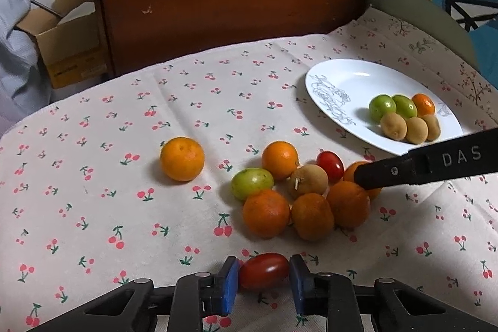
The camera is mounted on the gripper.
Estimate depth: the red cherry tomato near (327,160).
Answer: 8.8 inches
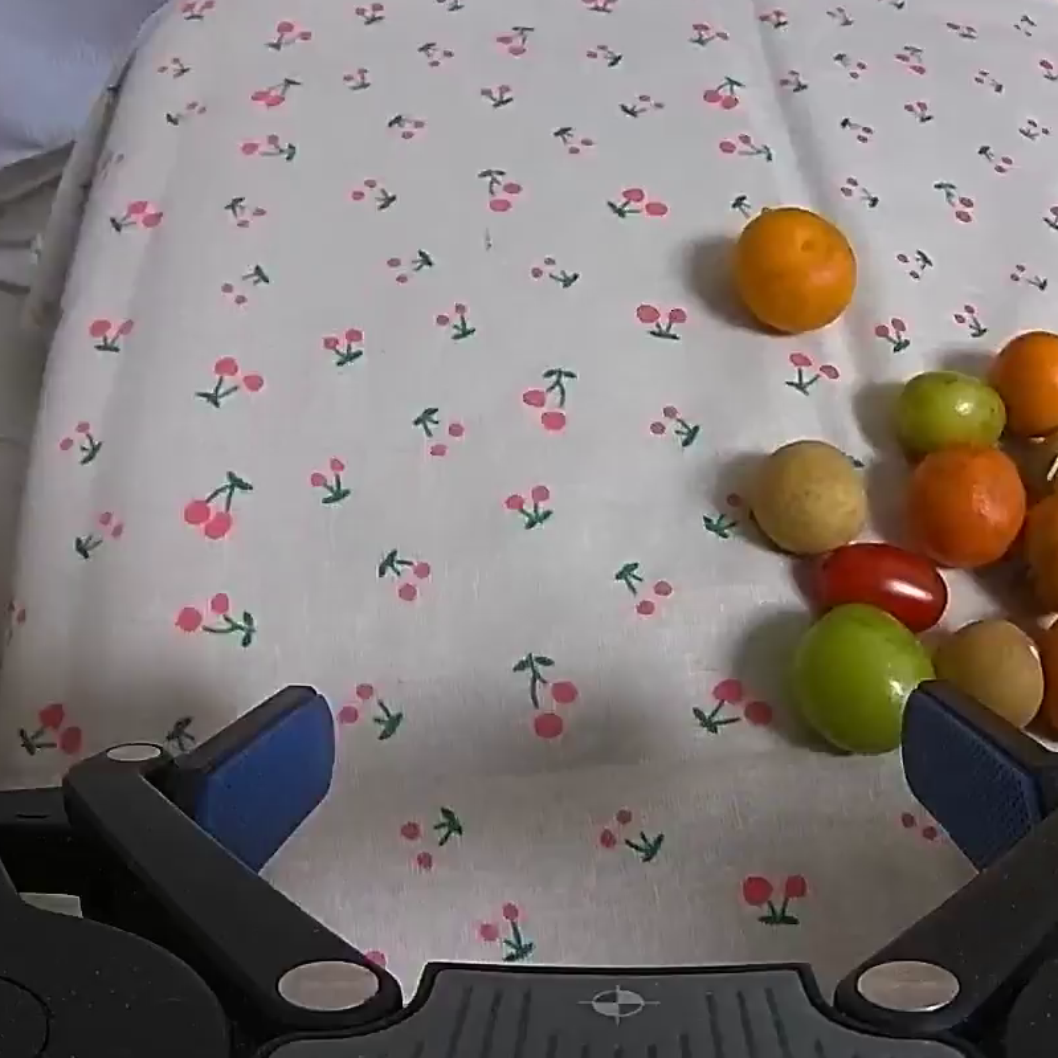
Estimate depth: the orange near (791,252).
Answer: 10.2 inches
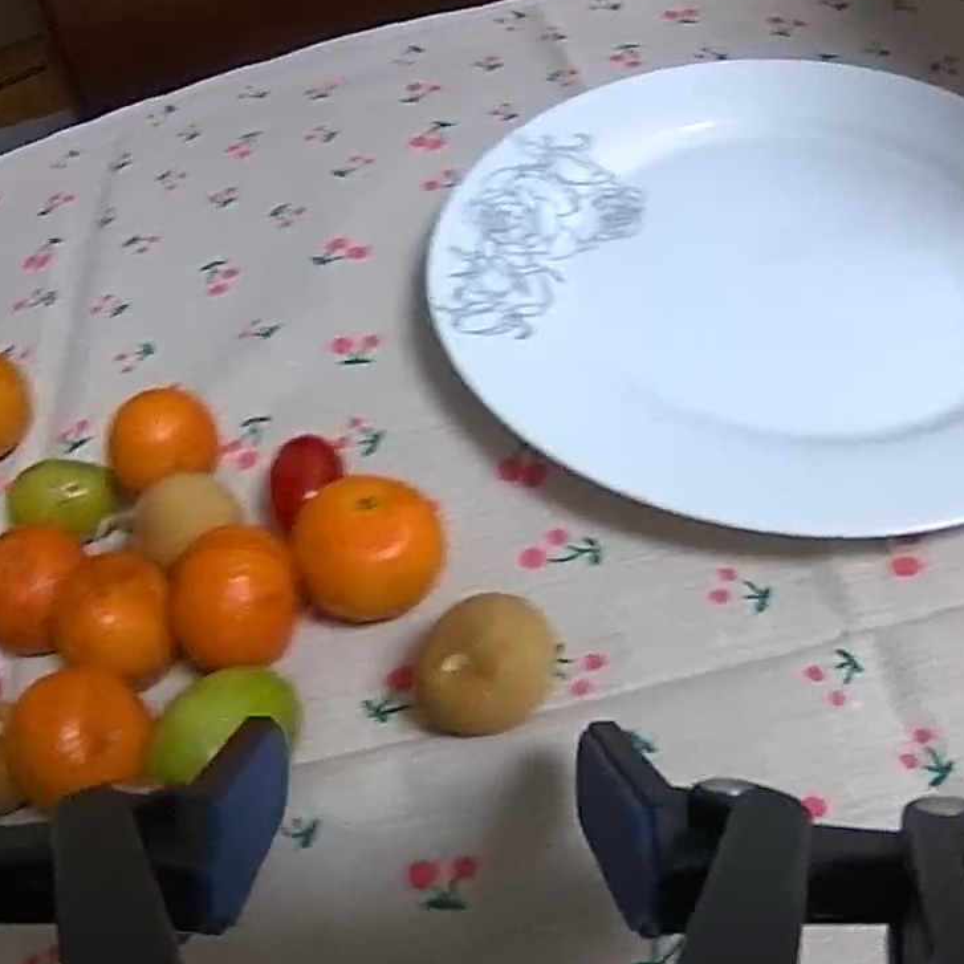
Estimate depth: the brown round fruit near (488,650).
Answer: 7.3 inches
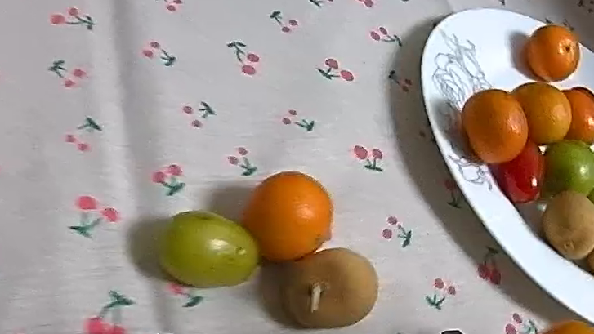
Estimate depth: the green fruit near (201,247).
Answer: 7.0 inches
